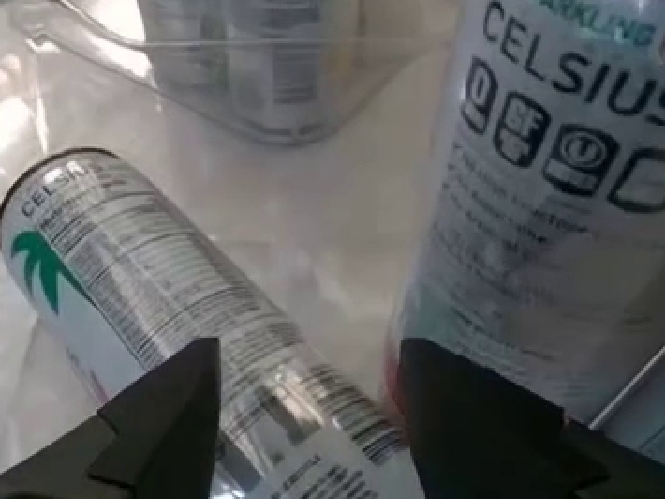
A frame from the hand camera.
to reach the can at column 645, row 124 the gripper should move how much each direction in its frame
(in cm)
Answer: right 4; up 5; back 2
